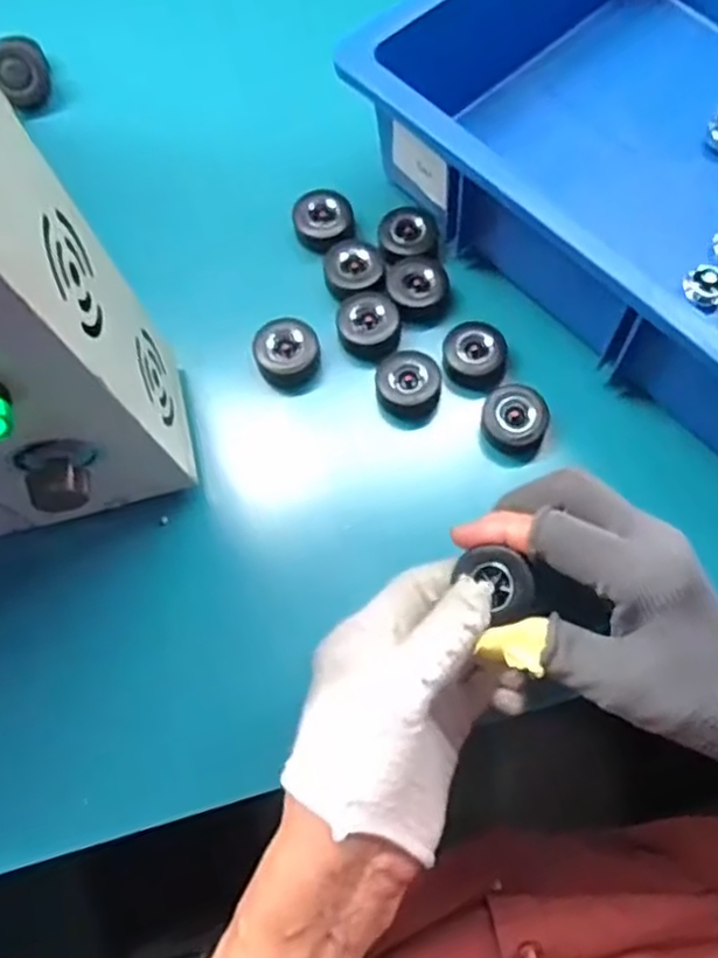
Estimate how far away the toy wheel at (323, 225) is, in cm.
47.5
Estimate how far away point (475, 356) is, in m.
0.44
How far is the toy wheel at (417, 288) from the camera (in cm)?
46.8
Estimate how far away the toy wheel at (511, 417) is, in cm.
43.5
